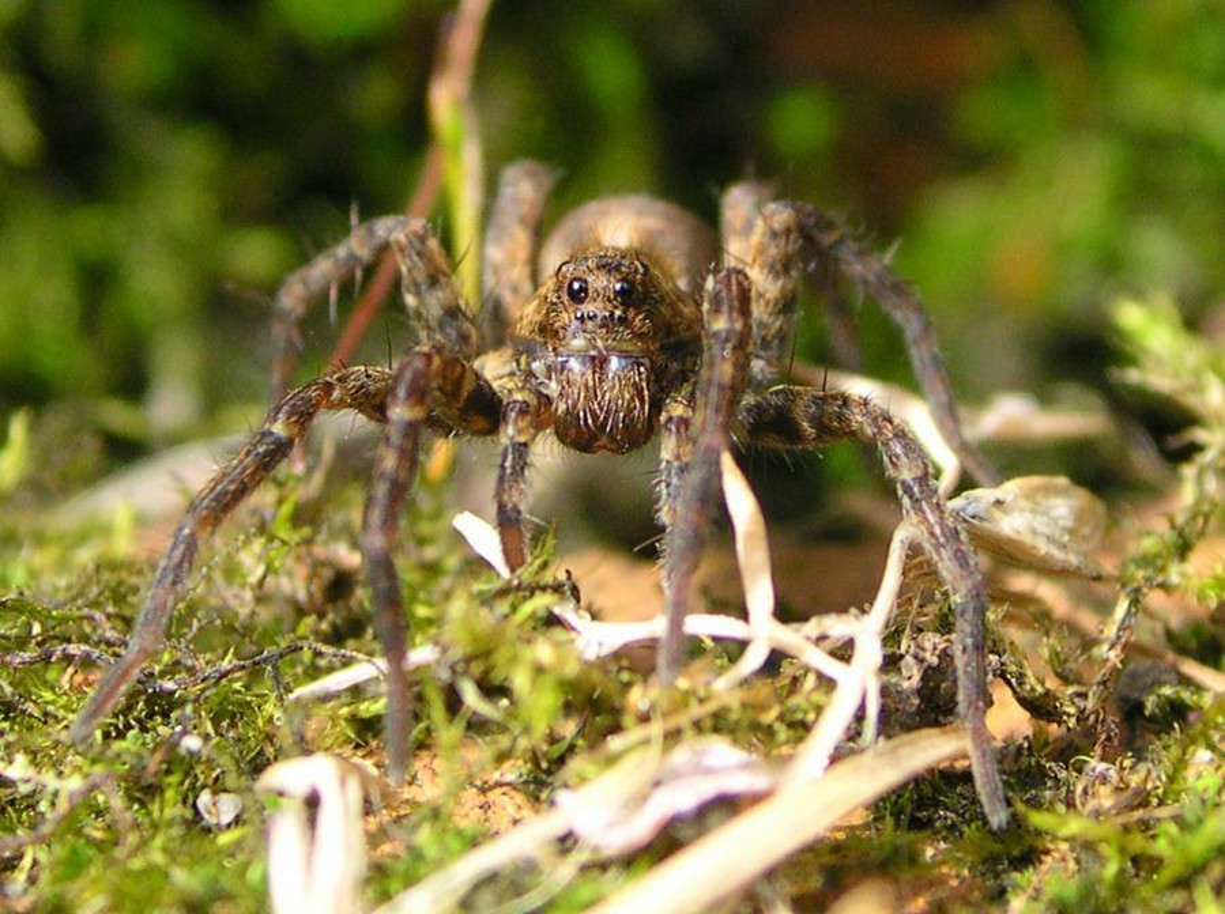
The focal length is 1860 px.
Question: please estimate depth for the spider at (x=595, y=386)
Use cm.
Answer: About 3.8 cm

